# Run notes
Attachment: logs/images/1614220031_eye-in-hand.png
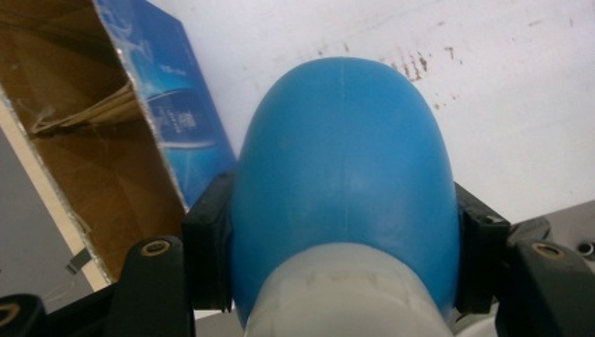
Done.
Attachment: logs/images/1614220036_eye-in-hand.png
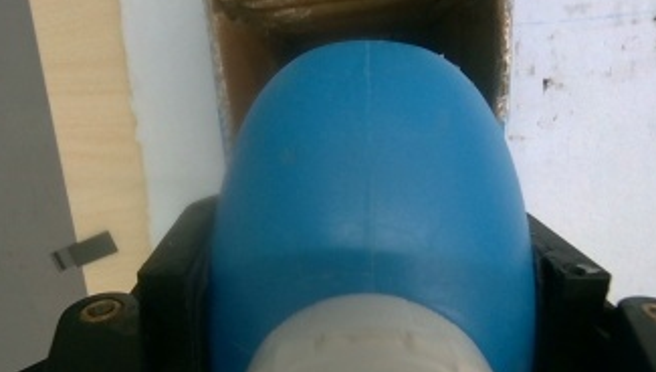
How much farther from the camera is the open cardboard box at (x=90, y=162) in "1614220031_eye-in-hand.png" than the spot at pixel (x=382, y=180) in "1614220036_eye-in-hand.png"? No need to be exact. 213 millimeters
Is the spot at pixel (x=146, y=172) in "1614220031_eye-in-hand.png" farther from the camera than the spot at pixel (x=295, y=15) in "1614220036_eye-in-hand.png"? yes
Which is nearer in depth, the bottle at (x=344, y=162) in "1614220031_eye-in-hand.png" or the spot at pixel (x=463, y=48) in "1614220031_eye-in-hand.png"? the bottle at (x=344, y=162) in "1614220031_eye-in-hand.png"
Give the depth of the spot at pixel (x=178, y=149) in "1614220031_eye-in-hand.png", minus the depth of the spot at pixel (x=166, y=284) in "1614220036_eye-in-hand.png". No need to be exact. 187 millimeters
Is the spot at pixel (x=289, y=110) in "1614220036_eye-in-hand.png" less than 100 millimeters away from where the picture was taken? yes
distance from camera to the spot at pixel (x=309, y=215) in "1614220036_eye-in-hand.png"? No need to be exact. 71 millimeters
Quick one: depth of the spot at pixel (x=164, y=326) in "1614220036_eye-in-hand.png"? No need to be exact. 71 millimeters
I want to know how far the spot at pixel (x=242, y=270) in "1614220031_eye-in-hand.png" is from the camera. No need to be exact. 76 millimeters
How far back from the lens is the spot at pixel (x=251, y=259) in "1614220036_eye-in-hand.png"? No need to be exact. 73 millimeters
